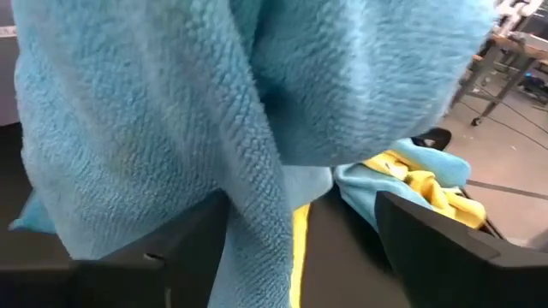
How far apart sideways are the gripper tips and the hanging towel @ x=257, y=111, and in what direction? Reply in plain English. The sideways correction needed to align the end effector with the hanging towel @ x=257, y=111 is 1.6 cm left.
